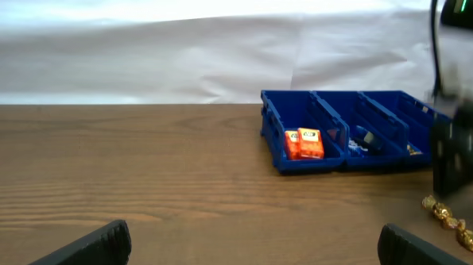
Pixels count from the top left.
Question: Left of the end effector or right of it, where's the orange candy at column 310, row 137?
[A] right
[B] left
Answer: [A] right

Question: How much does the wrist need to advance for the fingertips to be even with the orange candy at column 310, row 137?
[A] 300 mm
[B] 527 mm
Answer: [A] 300 mm

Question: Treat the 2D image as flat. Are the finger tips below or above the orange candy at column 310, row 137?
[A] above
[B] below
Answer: [B] below

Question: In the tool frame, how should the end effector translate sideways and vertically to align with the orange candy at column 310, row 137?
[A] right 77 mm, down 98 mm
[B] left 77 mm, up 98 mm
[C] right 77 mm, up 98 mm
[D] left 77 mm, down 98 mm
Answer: [A] right 77 mm, down 98 mm

